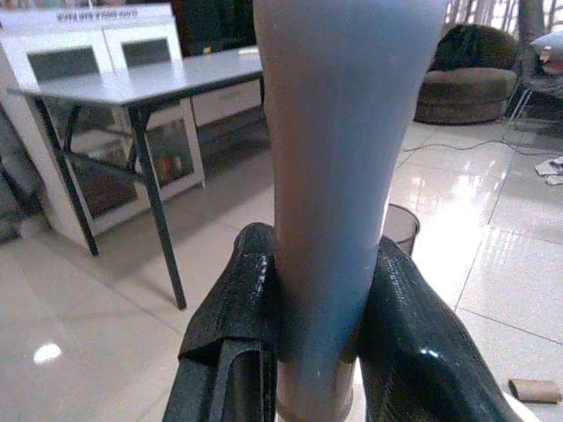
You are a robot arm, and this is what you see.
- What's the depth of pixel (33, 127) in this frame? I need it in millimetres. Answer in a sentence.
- Relative to the camera, pixel (33, 127) sits at a depth of 1236 millimetres.
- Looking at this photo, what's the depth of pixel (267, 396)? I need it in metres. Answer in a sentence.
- Measured from the camera, pixel (267, 396) is 0.063 metres away.
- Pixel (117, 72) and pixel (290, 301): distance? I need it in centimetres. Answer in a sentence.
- In the real scene, pixel (117, 72) and pixel (290, 301) are separated by 147.2 centimetres, point to point.
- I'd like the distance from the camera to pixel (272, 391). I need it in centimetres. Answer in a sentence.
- The distance between the lens and pixel (272, 391) is 6.3 centimetres.
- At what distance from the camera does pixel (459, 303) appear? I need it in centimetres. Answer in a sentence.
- Along the camera's viewing axis, pixel (459, 303) is 106.4 centimetres out.
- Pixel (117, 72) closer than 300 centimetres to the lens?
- Yes.
